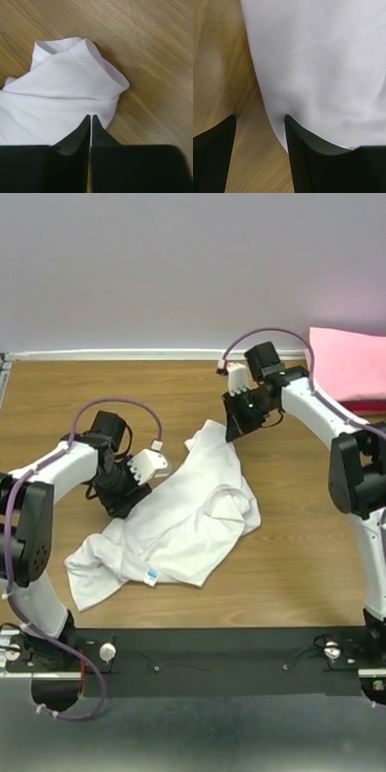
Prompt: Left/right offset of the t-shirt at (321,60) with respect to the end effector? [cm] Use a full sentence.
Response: The left-right offset of the t-shirt at (321,60) with respect to the end effector is 5.1cm right.

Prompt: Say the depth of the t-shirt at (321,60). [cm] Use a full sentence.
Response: The range from the camera to the t-shirt at (321,60) is 12.6cm.

